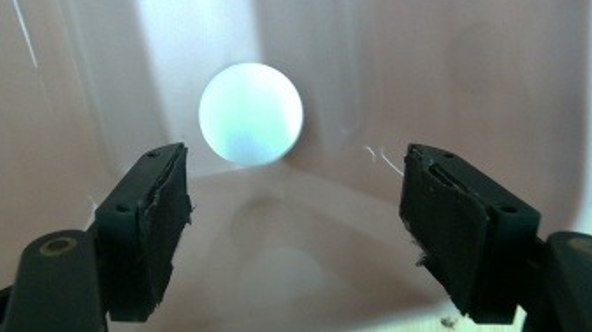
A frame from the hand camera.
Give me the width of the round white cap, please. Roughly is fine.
~4 cm.

